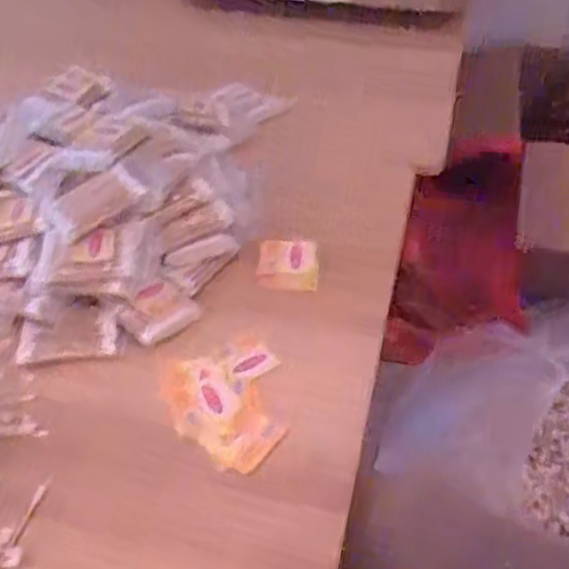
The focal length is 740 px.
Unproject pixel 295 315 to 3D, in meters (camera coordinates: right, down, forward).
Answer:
(0.009, 0.025, 0.611)

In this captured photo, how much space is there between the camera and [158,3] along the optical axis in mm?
1257

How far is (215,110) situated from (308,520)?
0.443 meters

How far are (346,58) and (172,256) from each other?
63.4 cm

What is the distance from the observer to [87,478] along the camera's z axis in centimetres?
49.5

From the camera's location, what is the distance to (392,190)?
123.4 centimetres

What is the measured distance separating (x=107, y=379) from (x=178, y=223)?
0.142 meters

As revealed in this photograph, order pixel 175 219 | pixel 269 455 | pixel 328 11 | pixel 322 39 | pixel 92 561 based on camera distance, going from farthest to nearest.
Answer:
pixel 322 39 → pixel 328 11 → pixel 175 219 → pixel 269 455 → pixel 92 561

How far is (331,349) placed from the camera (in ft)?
1.931

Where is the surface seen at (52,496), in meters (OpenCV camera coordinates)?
(-0.149, 0.136, 0.483)

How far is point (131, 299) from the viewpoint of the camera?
1.839 feet

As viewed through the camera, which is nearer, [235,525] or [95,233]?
[235,525]

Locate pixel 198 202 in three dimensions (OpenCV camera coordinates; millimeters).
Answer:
(-72, -69, 619)

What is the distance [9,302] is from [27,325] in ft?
0.116

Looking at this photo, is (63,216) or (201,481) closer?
(201,481)

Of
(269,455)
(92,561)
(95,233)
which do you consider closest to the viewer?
(92,561)

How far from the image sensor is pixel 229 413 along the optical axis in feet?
1.721

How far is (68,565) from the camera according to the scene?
45.1 cm

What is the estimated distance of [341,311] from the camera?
1.983 ft

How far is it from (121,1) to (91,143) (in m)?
0.813

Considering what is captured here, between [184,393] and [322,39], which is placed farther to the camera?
[322,39]

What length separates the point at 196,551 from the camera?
45.6 centimetres

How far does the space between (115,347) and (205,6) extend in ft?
2.530
